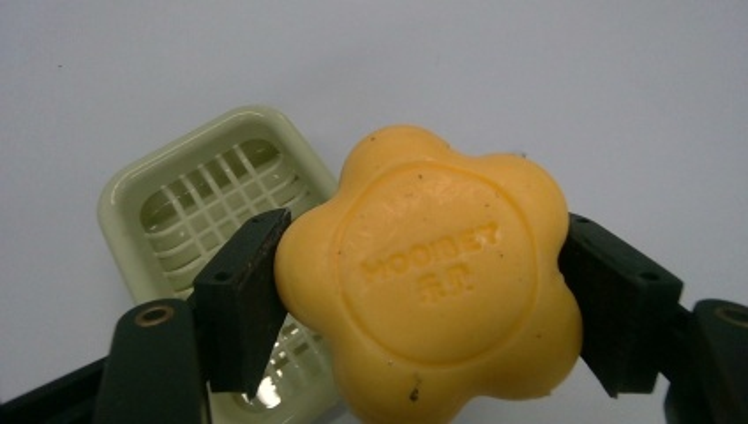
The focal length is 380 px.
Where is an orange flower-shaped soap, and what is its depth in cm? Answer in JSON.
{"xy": [418, 278], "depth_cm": 6.7}
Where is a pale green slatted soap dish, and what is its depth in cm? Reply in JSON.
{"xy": [242, 168], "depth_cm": 17.3}
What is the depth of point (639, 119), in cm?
20.6
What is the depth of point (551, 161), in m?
0.196
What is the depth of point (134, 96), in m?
0.207
